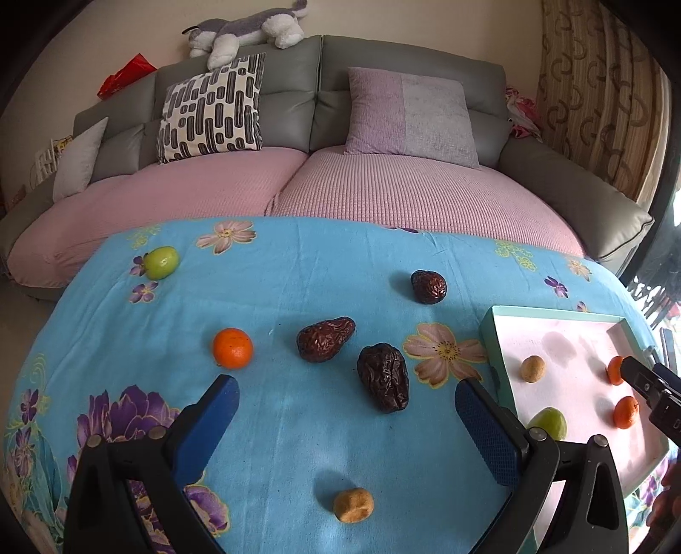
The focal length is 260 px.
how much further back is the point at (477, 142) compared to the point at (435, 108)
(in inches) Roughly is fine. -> 6in.
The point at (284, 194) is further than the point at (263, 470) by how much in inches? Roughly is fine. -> 13in.
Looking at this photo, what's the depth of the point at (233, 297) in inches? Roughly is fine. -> 10in.
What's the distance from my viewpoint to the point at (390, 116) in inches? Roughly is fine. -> 23in.
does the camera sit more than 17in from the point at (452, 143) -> Yes.
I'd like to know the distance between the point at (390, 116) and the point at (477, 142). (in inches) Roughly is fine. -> 15in.
